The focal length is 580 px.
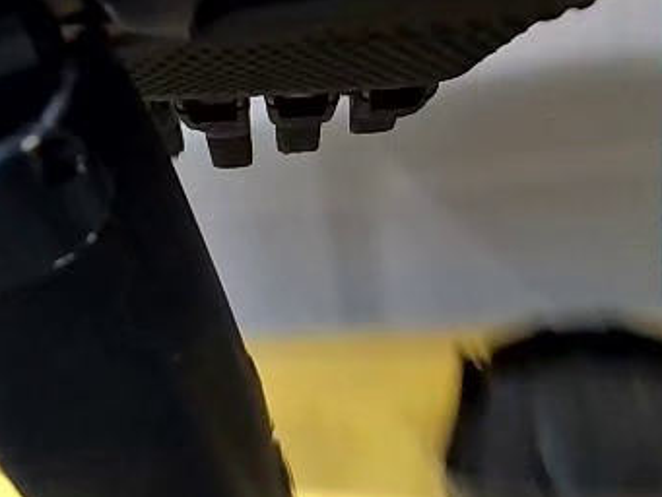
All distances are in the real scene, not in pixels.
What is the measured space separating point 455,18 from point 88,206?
39mm

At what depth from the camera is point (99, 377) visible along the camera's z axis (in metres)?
0.055

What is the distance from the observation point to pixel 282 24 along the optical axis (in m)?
0.058

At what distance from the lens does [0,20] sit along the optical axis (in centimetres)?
4.6

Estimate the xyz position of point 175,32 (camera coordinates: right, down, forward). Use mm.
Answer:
(-15, -21, 57)

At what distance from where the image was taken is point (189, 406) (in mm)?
62

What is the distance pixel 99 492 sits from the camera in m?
0.061

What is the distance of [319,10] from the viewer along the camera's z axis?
0.056 metres

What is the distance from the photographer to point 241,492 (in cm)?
7.0

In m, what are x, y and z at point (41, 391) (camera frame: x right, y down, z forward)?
(-0.029, 0.014, 0.054)

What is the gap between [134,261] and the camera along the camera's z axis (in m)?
0.055

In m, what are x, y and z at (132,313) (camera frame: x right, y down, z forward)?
(-0.019, 0.006, 0.055)

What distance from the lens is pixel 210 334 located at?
2.50 inches
